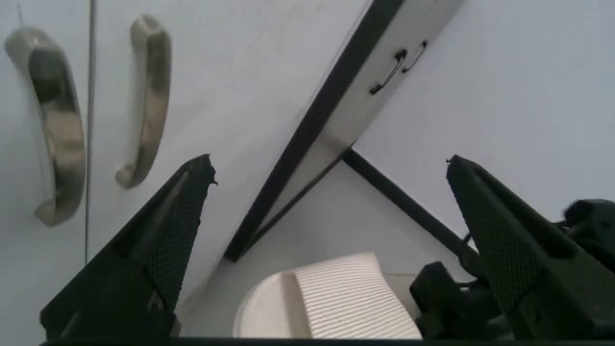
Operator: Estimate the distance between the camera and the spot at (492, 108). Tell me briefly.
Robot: The spot at (492, 108) sits 99.3 cm from the camera.
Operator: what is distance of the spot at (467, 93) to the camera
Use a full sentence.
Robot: The distance from the camera to the spot at (467, 93) is 100.2 cm.
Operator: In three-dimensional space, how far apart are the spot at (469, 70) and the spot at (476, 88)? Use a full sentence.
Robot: The Euclidean distance from the spot at (469, 70) to the spot at (476, 88) measures 6.3 cm.
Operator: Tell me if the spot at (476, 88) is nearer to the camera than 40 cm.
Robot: no
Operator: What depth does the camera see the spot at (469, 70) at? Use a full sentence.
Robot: The camera sees the spot at (469, 70) at a depth of 97.7 cm.
